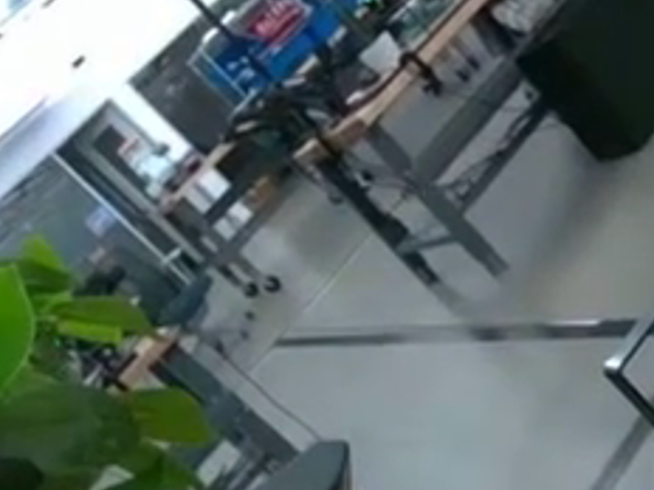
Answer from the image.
Q1. Depth to pixel (181, 426), please. Use metres. Answer in JSON.
A1. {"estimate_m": 0.31}

Q2. the depth at pixel (435, 125)? Use metres. Answer in JSON.
A2. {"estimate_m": 4.07}

Q3. Taking pixel (91, 440) as the reference, how far behind it is pixel (469, 114) in depth? Use metres. Answer in JSON.
A3. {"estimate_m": 3.86}

Q4. Is pixel (520, 297) out past 2 m from the camera? Answer in JSON.
A4. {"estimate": true}

Q5. Find the distance between pixel (463, 398) and the camera. Use metres. Answer in JSON.
A5. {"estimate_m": 3.17}

Q6. distance pixel (469, 114) and pixel (463, 398)
Use metres. Answer in JSON.
A6. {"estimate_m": 1.47}

Q7. Next, the distance between pixel (652, 235) and pixel (435, 125). Use metres. Answer in JSON.
A7. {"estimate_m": 1.28}

Q8. Find the distance between pixel (652, 235) and the camera. Use metres. Answer in JSON.
A8. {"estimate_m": 3.08}

